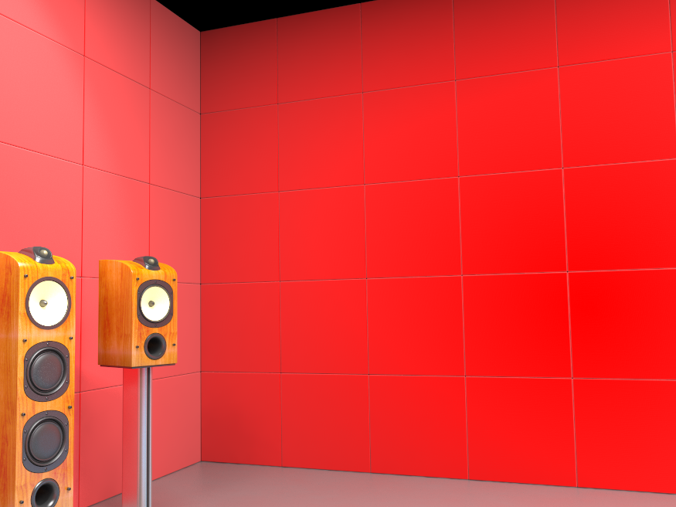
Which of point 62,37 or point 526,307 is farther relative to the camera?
point 526,307

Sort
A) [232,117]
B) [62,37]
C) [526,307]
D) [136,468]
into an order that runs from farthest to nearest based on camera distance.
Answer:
[232,117], [526,307], [62,37], [136,468]

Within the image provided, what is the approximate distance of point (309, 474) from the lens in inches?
139

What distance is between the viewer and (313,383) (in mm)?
3661

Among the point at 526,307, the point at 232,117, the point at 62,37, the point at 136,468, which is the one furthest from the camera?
the point at 232,117

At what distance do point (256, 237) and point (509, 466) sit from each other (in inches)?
69.9

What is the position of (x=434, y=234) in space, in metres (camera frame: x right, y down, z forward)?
(0.49, -0.10, 3.50)

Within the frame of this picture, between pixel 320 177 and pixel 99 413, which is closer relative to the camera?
pixel 99 413

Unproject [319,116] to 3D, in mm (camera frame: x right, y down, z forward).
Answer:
(-102, -753, 3760)

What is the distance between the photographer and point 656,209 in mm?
3158

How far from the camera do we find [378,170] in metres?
3.62

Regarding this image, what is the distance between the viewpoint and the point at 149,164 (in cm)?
352

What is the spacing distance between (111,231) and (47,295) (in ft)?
3.70

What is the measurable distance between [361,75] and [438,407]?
1789 millimetres

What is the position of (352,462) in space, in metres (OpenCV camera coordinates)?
(0.08, 1.08, 3.56)

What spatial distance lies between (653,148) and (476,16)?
1.09m

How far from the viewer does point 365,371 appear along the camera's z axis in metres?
3.57

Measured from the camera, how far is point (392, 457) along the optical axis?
11.4 feet

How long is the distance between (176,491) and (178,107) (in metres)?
2.02

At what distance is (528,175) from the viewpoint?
3.36m

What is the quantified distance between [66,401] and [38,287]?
368 millimetres

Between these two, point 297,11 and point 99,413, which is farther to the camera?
point 297,11

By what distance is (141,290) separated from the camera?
2.54 m
